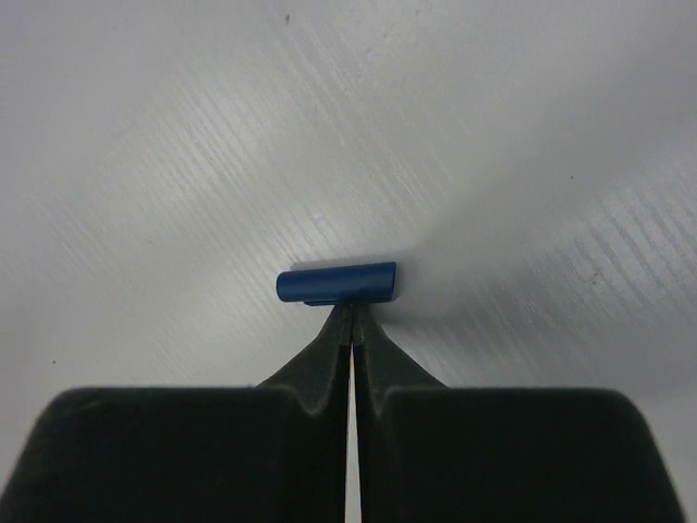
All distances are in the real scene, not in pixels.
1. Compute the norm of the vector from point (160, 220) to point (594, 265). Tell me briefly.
Around 149 mm.
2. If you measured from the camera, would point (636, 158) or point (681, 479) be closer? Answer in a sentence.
I'd say point (636, 158).
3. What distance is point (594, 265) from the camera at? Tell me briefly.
Around 126 mm.
